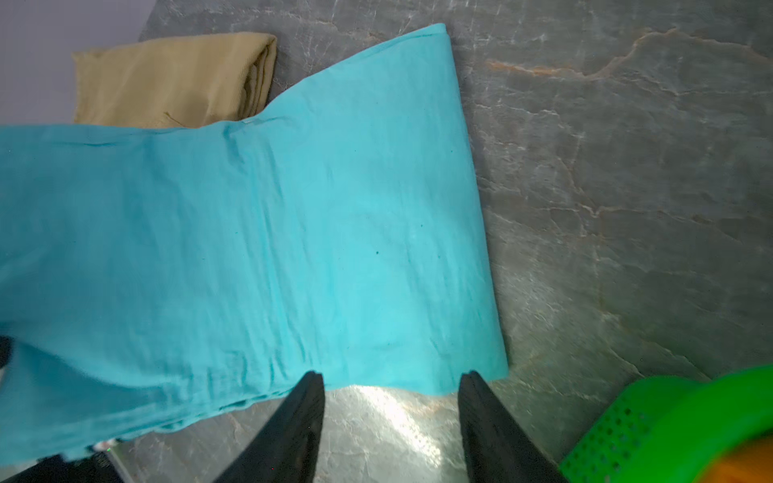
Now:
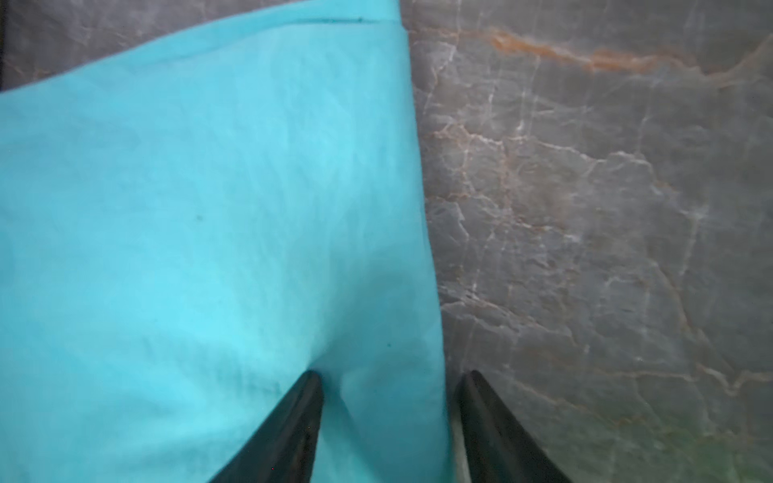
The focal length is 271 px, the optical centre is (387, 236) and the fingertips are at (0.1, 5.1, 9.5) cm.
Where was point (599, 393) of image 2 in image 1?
[532, 217]
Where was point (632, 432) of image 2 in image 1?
[547, 235]
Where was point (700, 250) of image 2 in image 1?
[581, 152]
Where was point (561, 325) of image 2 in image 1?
[515, 187]
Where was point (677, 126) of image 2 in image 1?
[571, 98]
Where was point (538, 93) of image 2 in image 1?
[508, 86]
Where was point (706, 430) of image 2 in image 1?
[582, 234]
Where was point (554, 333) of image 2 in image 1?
[511, 191]
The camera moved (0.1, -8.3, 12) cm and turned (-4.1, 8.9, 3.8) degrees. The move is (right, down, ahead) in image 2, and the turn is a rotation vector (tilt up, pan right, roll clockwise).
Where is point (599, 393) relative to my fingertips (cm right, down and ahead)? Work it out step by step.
Same point in image 1: (532, 217)
Lens distortion: small
With the camera's turn undone = (532, 217) rotated by (4.1, -8.9, -3.8) degrees = (481, 192)
Parallax in y = 192 - 393 = -201 px
Pixels from centre = 192 - 236 = -44 px
Depth = (focal length * move down - pixels from centre * move ahead) / parallax = (271 * (-8.3) - (-44) * 12) / (-201) = (-2249.3 - (-528)) / (-201) = -1721.3 / (-201) = 8.6 cm
Right of the camera ~ 6.7 cm
Down from the camera ~ 4.6 cm
From the fingertips = (right, down, depth) - fingertips = (6.7, 4.6, 8.6) - (0.1, 5.1, 9.5) = (6.6, -0.5, -0.9) cm
Between the fingers? no
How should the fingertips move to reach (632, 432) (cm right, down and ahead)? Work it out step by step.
Same point in image 1: (547, 235)
Lens distortion: small
With the camera's turn undone = (547, 235) rotated by (4.1, -8.9, -3.8) degrees = (494, 208)
Parallax in y = 208 - 432 = -224 px
Pixels from centre = 208 - 236 = -28 px
Depth = (focal length * move down - pixels from centre * move ahead) / parallax = (271 * (-8.3) - (-28) * 12) / (-224) = (-2249.3 - (-336)) / (-224) = -1913.3 / (-224) = 8.5 cm
Right of the camera ~ 7.7 cm
Down from the camera ~ 5.8 cm
From the fingertips = (right, down, depth) - fingertips = (7.7, 5.8, 8.5) - (0.1, 5.1, 9.5) = (7.6, 0.7, -1.0) cm
Between the fingers? no
